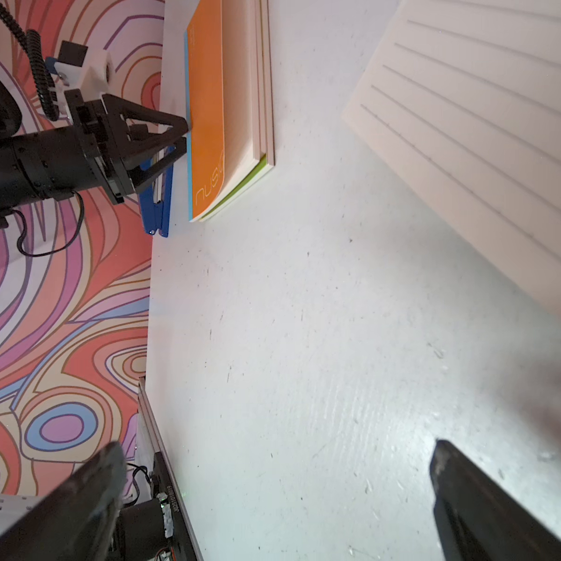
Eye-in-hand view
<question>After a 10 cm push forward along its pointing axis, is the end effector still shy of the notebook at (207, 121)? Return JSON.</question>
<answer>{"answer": true}</answer>
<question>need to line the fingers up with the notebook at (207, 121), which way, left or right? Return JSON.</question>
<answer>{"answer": "left"}</answer>
